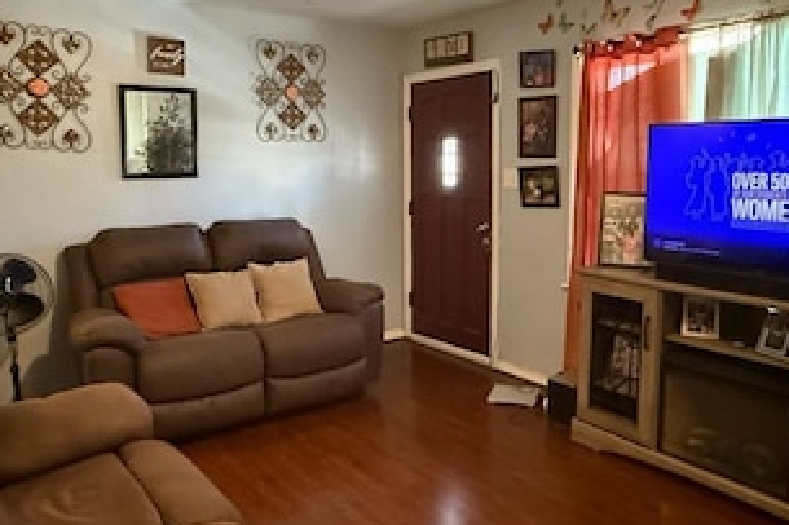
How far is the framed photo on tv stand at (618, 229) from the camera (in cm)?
326.1
